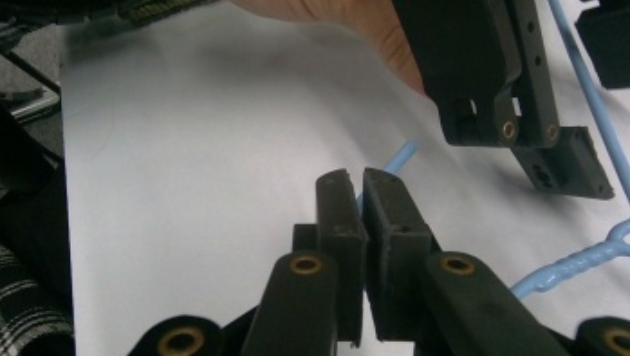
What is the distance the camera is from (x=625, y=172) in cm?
16.0

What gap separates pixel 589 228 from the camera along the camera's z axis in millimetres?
154

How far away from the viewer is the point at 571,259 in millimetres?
148

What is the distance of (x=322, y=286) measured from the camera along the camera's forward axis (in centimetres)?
6.3

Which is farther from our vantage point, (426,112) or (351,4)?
(426,112)

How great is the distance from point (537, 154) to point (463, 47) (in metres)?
0.056

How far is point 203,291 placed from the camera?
16.2 centimetres

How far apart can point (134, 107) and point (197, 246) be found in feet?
0.299

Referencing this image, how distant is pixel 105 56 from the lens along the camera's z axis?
23.2 cm

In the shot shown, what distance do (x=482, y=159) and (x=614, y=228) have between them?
0.183ft

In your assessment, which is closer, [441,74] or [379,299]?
[379,299]

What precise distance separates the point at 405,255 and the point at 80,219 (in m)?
0.170

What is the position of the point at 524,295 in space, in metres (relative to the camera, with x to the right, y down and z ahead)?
(0.078, 0.044, 0.144)

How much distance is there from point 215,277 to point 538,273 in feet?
0.420

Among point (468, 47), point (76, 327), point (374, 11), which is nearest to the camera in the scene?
point (468, 47)

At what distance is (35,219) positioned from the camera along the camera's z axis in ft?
0.951

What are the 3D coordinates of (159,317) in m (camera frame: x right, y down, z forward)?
(-0.063, 0.057, 0.159)

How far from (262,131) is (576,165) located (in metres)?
0.133

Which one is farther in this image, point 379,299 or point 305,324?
point 379,299

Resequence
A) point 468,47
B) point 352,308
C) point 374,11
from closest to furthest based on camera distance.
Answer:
point 352,308 < point 468,47 < point 374,11

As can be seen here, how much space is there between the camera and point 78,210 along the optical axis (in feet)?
0.612

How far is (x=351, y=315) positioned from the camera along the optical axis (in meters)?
0.076

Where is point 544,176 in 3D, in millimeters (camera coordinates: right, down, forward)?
(89, -1, 150)
